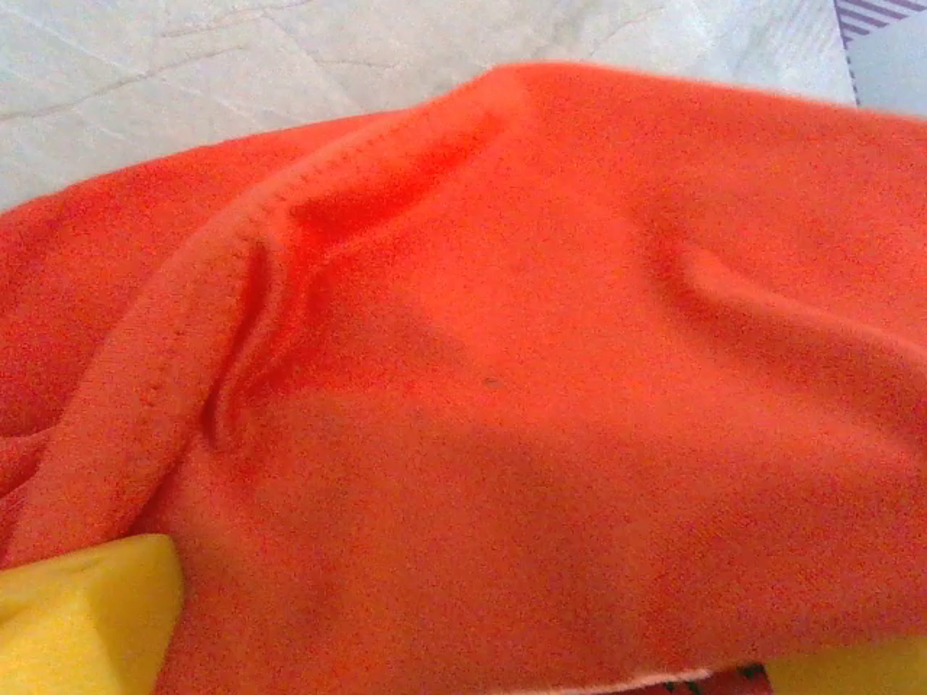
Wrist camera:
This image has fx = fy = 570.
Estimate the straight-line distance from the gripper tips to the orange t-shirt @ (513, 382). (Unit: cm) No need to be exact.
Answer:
3 centimeters
